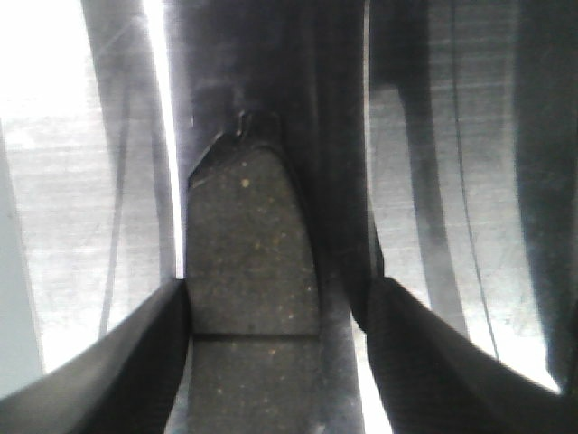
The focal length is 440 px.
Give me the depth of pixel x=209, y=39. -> The depth is 11.2 cm.
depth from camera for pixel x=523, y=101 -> Estimated at 12.0 cm.
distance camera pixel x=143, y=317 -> 9.3 cm or so.
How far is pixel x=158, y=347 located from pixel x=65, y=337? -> Roughly 5.2 cm in a straight line.
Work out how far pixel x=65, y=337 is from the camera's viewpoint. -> The camera is 12.7 cm from pixel x=65, y=337.
